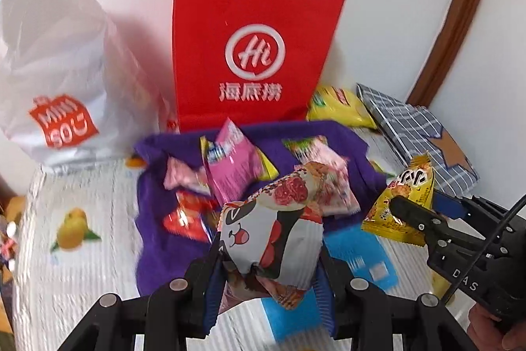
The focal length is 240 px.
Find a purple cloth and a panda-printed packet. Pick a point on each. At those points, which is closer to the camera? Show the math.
Purple cloth: pixel (168, 254), depth ~ 22.9 cm
Panda-printed packet: pixel (271, 235), depth ~ 9.7 cm
Compare the depths: 9.7 < 22.9
Answer: panda-printed packet
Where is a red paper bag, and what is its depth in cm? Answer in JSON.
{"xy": [253, 36], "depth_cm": 28.4}
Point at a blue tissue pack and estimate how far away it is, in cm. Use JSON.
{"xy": [354, 245], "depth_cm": 24.1}
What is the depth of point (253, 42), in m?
0.291
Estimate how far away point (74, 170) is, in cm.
30.1
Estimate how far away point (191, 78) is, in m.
0.307
